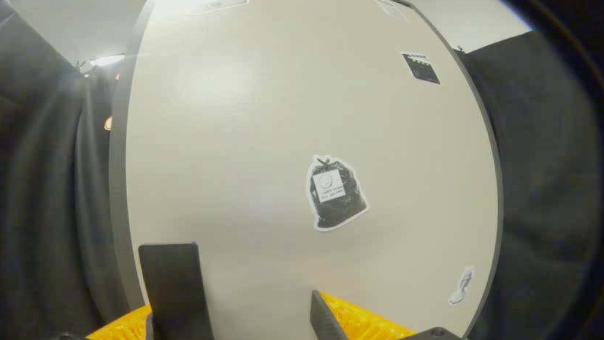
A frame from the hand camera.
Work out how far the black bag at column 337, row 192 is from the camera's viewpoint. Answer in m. Somewhere near 0.134 m.
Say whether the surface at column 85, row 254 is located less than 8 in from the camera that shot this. nope
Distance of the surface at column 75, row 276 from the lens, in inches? Maybe 17.0 in.
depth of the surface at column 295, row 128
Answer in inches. Its depth is about 5.4 in.
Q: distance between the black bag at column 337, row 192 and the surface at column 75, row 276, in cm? Approximately 87.5 cm.
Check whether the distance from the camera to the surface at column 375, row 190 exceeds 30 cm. nope
